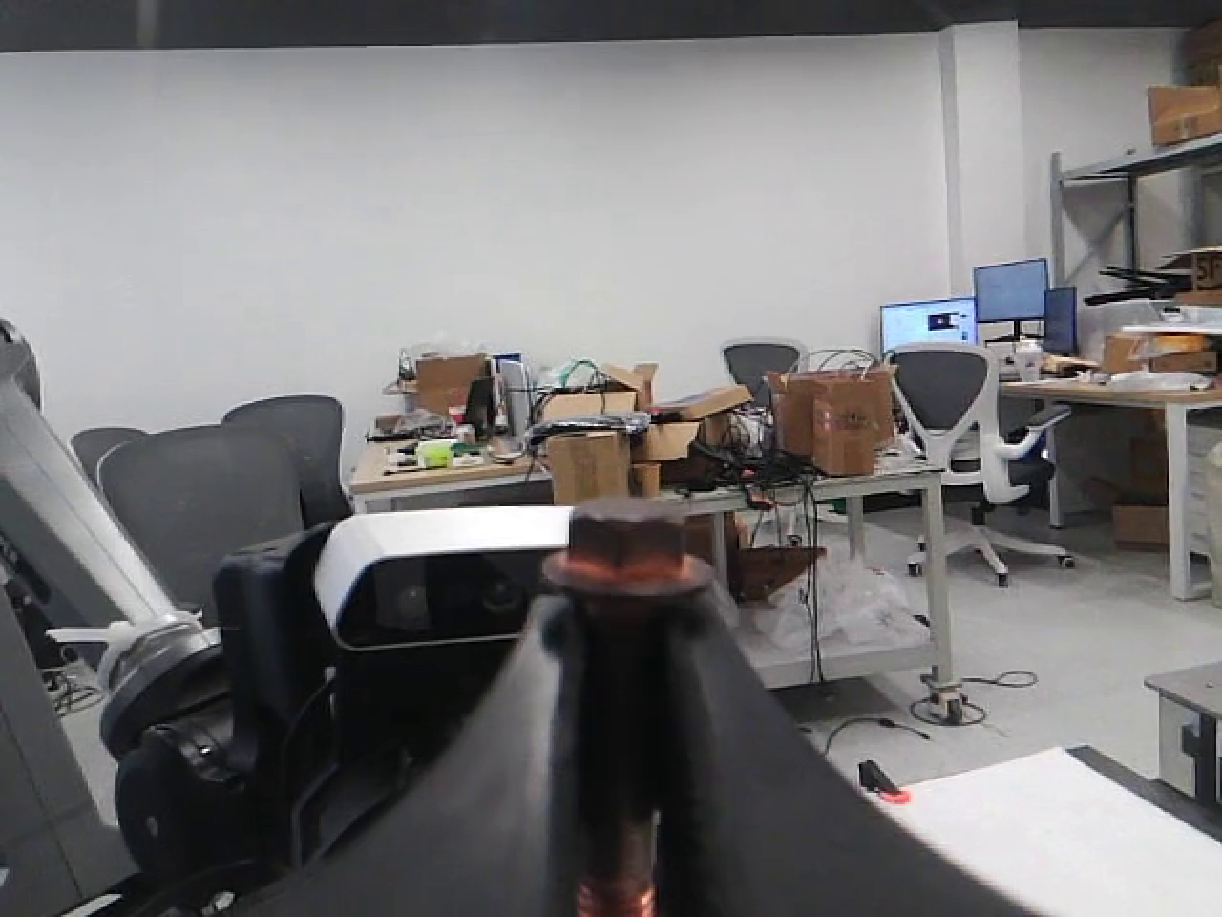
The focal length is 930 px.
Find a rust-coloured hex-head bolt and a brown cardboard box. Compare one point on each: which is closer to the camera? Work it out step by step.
Rust-coloured hex-head bolt: at (625, 543), depth ≈ 10.6 cm
Brown cardboard box: at (587, 463), depth ≈ 213.0 cm
Depths: 10.6 < 213.0
Closer to the camera: rust-coloured hex-head bolt
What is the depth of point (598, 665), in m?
0.10
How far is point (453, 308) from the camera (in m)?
3.59
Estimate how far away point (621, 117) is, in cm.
368.6
